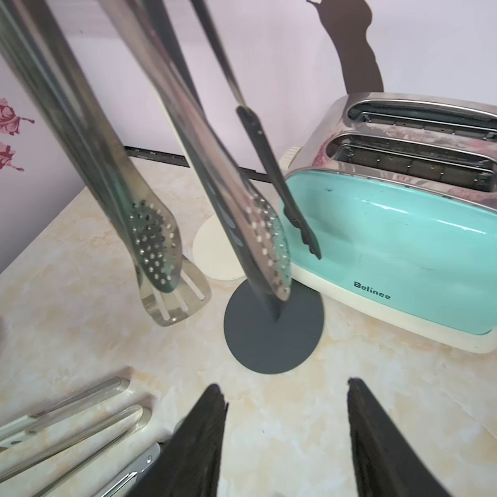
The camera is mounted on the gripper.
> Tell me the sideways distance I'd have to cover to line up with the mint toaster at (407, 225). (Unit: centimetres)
10.0 centimetres right or so.
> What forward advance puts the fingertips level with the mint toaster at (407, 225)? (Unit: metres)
The mint toaster at (407, 225): 0.152 metres.
